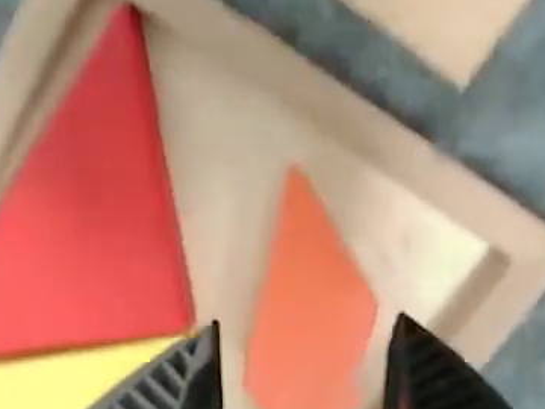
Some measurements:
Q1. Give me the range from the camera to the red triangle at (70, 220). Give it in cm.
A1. Looks like 14.5 centimeters.

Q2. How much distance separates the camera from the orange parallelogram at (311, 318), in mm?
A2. That's 148 millimeters.

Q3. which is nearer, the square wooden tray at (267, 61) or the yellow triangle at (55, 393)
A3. The square wooden tray, I think.

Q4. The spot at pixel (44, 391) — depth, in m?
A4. Maybe 0.155 meters.

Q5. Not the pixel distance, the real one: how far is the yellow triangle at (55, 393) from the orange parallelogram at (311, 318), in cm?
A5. About 6.1 centimeters, straight-line.

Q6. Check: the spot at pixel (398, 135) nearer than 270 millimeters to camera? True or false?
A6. true

